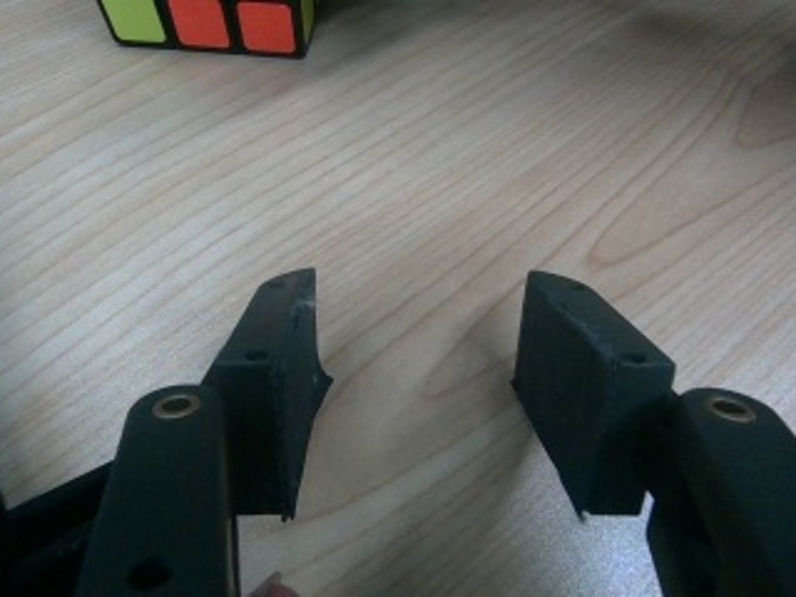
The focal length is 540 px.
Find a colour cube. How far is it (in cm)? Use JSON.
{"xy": [262, 28], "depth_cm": 14.5}
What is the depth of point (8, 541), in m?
0.06
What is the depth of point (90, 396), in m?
0.11
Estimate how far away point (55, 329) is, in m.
0.11
